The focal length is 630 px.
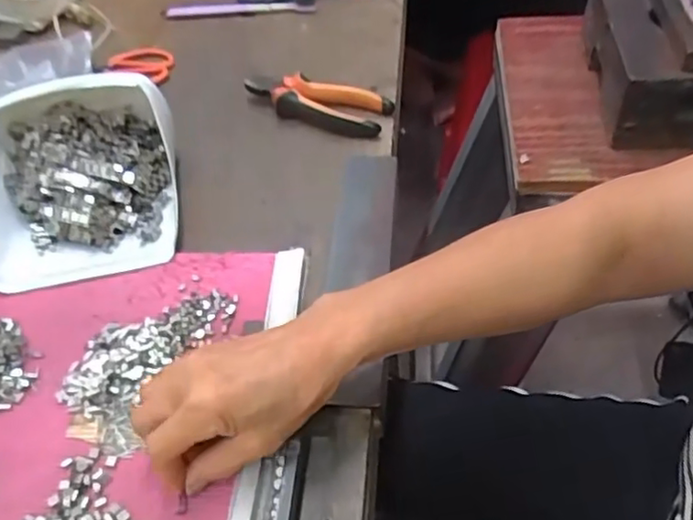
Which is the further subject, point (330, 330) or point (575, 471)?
point (575, 471)

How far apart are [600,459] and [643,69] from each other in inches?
13.67

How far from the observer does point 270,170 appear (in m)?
0.587

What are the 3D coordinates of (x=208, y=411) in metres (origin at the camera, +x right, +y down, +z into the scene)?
(-0.072, 0.080, 0.336)

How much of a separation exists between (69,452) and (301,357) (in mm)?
177

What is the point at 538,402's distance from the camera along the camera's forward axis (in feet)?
1.878

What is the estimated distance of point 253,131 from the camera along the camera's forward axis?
628mm

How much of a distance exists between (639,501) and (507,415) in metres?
0.126

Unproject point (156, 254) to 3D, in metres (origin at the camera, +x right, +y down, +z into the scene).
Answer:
(-0.152, -0.005, 0.514)

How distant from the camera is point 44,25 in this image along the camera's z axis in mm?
782

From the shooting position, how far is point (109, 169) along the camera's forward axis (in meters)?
0.530

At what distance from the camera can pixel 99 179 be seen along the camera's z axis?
529mm

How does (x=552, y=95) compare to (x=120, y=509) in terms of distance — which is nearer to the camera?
(x=120, y=509)

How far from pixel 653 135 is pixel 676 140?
26mm

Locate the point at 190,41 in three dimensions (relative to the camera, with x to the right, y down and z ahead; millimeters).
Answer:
(-180, -253, 741)

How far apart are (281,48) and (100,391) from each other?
46.4 centimetres

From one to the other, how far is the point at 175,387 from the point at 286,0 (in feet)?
1.912

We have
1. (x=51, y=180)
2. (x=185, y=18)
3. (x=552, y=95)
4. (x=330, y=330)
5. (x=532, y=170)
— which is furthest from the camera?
(x=185, y=18)

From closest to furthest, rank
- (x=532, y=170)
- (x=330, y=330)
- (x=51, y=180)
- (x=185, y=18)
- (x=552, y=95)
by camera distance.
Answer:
(x=330, y=330) → (x=51, y=180) → (x=532, y=170) → (x=552, y=95) → (x=185, y=18)

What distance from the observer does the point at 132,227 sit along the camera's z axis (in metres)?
0.529

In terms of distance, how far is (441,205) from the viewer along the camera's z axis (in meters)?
1.012

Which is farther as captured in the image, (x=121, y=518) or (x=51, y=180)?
(x=51, y=180)

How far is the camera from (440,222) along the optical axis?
1.041 m
